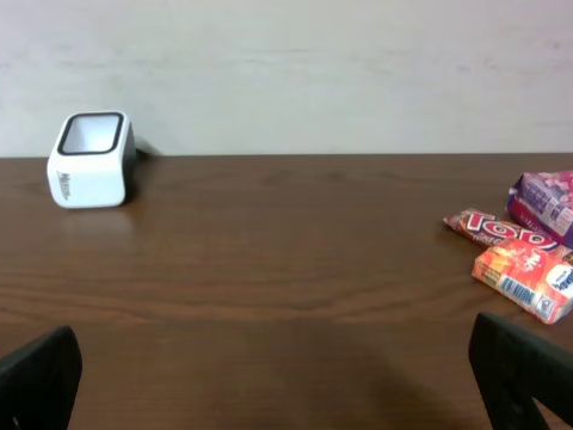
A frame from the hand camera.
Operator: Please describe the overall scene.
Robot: A dark brown wood-grain surface extends towards a pale wall, with most of its centre left empty. A white, rounded device stands on the left, while several colourful packaged goods are grouped on the right. The dark tips of a gripper enter the view at the lower left and lower right.
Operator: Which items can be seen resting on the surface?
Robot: A white device with a dark-rimmed face, a purple package, a wrapper marked TORO, and an orange-red packet with a barcode are visible.
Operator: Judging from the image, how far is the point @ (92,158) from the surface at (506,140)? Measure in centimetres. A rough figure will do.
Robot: About 60 centimetres.
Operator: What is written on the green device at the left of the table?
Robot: The device at the left is white rather than green, and the small lettering on its side is not clearly legible.
